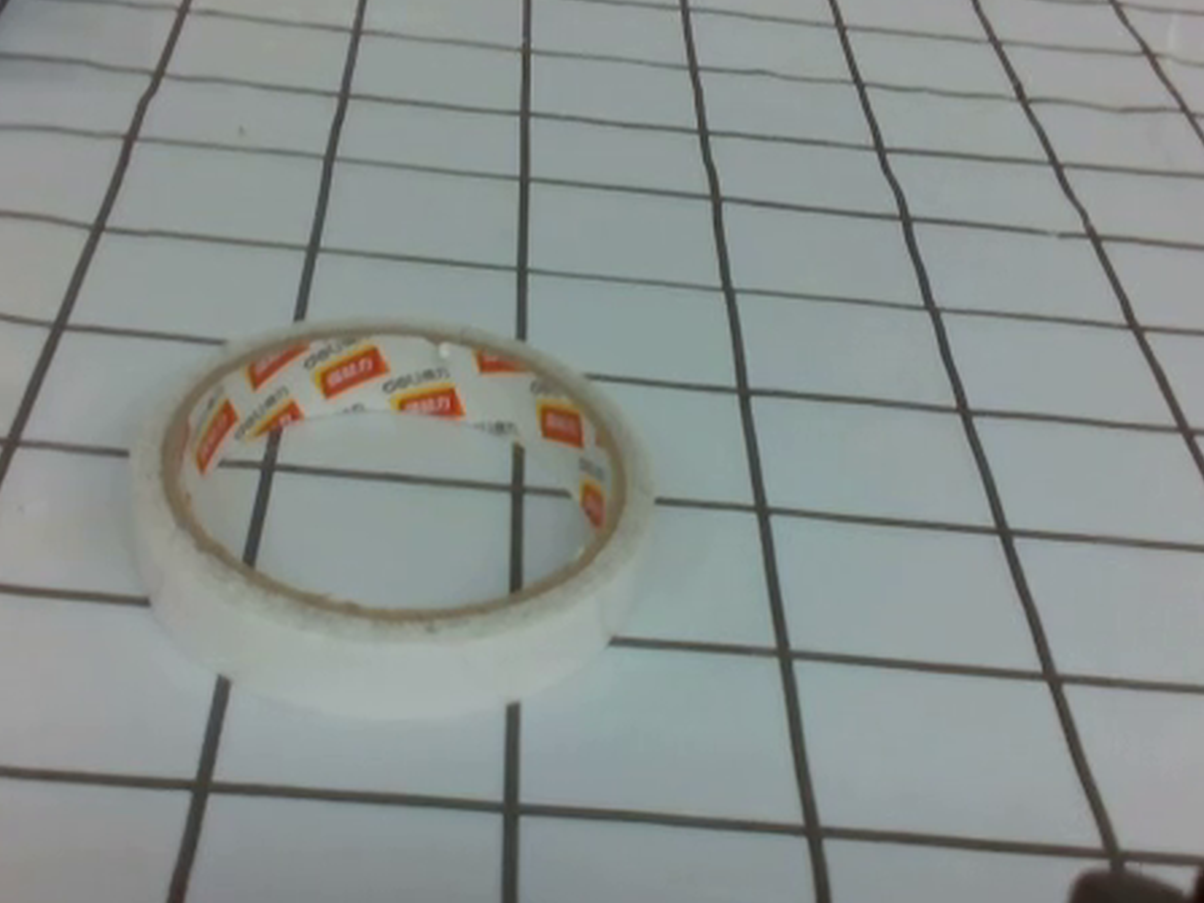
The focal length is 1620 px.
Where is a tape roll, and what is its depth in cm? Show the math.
Pixel: (305, 650)
Edge pixels: (136, 532), (653, 506)
Size in pixels = √((653 - 136)² + (532 - 506)²) = 518 px
Physical size ≈ 9.3 cm
Depth = focal length × physical size / size in pixels = 1620 × 9.3 / 518 = 29.1 cm
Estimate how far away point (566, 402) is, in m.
0.322
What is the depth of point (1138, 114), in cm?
48.5
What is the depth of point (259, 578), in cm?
27.0
